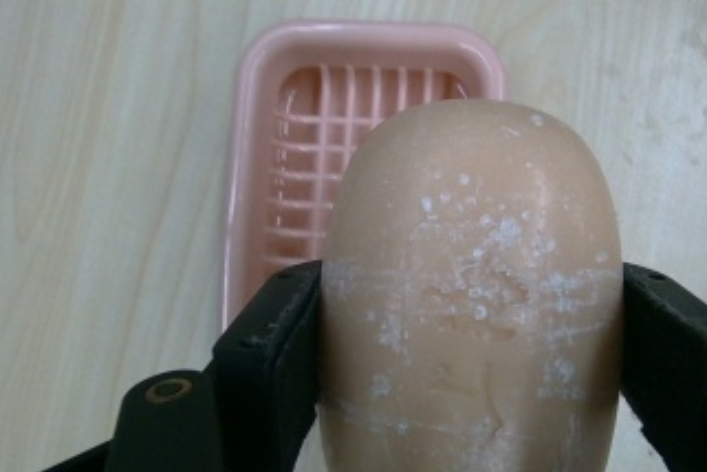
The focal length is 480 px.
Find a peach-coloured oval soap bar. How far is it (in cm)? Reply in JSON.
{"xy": [470, 376], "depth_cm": 7.3}
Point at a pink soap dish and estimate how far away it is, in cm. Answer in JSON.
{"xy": [333, 73], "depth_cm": 16.1}
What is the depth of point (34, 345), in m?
0.18
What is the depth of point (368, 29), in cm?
15.0
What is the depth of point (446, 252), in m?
0.07
